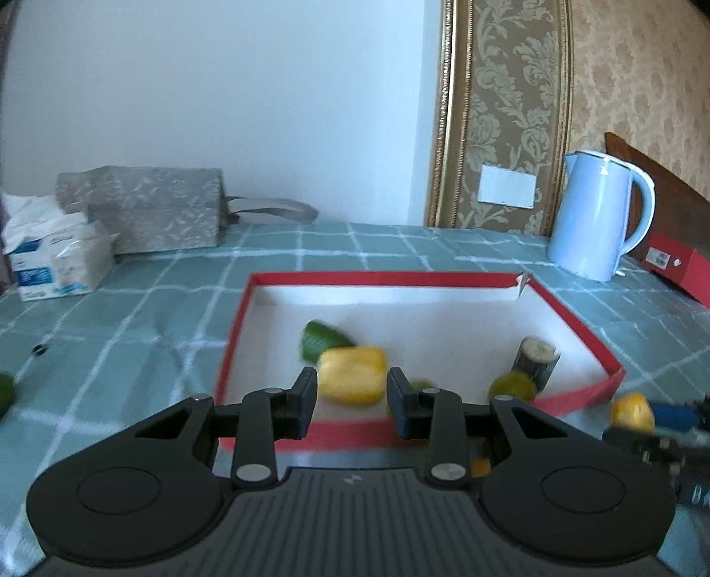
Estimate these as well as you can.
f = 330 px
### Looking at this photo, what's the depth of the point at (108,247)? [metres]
about 0.369 m

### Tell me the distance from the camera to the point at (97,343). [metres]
about 0.242 m

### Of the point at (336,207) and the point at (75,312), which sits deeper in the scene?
the point at (336,207)

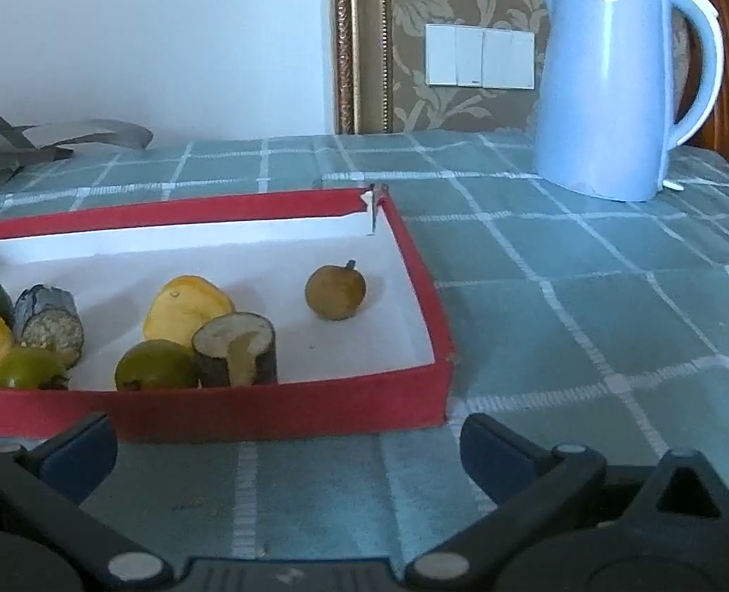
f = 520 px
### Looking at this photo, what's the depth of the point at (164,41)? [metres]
about 0.688 m

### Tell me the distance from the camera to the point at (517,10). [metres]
about 0.676 m

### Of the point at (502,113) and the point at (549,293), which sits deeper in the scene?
the point at (502,113)

